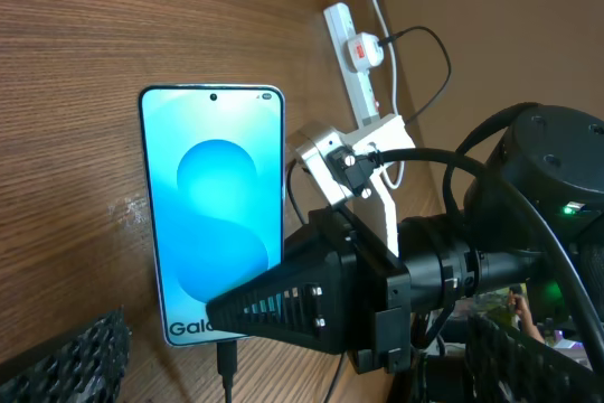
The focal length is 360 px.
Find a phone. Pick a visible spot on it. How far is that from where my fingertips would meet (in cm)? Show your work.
Where the fingertips would meet: pixel (300, 331), depth ≈ 9.5 cm
Phone: pixel (211, 124), depth ≈ 16.0 cm
Ahead = object depth - fingertip depth = 16.0 - 9.5 = 6.5 cm
Right of the fingertips ≈ -4.0 cm
Down from the fingertips ≈ -6.8 cm
Total distance = √(ahead² + right² + down²) = √(6.5² + (-4.0)² + (-6.8)²) = 10.2 cm
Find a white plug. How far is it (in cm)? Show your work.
Pixel: (364, 48)
Edge pixels: (356, 34), (371, 67)
Apparent size = √((371 - 356)² + (67 - 34)²) = 36 px
Real size ≈ 5.0 cm
Distance from the camera = focal length × real size / apparent size = 360 × 5.0 / 36 = 50.0 cm
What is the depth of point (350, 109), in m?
0.549
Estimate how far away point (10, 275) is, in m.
0.166
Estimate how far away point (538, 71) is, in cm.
73.5
